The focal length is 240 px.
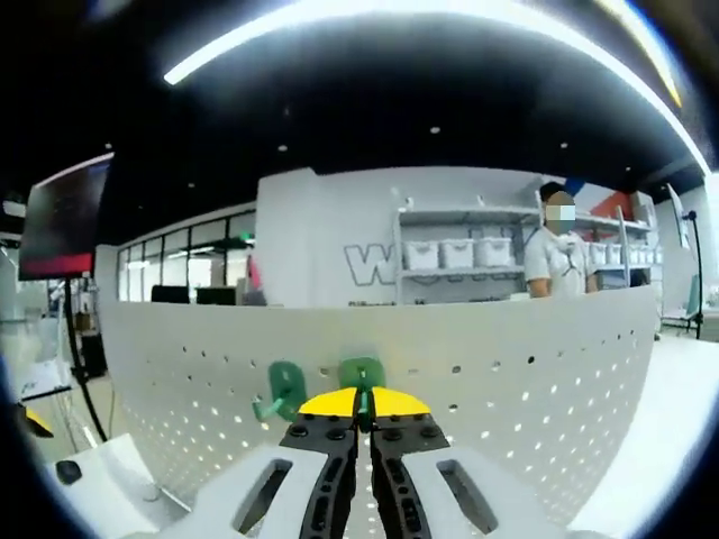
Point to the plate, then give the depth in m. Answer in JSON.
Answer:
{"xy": [506, 372], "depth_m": 0.118}

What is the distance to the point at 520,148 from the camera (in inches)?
82.60

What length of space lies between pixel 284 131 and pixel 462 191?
2156 mm

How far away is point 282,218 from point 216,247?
1.856 metres

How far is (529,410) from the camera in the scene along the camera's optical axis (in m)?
0.113

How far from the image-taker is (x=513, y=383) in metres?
0.116

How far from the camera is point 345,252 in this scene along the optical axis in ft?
9.110

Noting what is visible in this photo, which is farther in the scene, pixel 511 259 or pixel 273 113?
pixel 511 259

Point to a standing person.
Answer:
[555, 259]

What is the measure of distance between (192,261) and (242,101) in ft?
10.655

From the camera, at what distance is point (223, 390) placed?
14.4 cm

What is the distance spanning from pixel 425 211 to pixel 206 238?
150.13 inches

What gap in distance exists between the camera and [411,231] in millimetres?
2557

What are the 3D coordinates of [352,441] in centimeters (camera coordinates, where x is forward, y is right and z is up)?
(6.4, -0.4, -5.3)

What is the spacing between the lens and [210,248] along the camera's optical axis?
3.616m

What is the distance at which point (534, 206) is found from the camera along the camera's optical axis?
7.077ft

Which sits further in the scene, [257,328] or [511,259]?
[511,259]

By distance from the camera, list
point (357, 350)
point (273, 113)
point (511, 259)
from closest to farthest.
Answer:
point (357, 350) < point (273, 113) < point (511, 259)

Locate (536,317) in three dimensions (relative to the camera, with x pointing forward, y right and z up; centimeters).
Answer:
(11.7, 10.6, -2.4)
